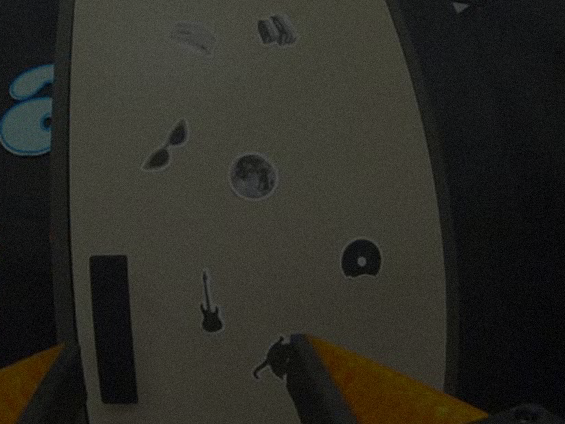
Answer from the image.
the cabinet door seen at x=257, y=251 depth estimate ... 0.385 m
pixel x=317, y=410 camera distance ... 0.121 m
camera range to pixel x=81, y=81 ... 0.362 m
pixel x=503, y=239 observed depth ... 0.986 m
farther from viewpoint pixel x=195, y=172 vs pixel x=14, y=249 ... pixel x=14, y=249
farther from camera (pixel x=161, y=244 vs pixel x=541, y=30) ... pixel x=541, y=30
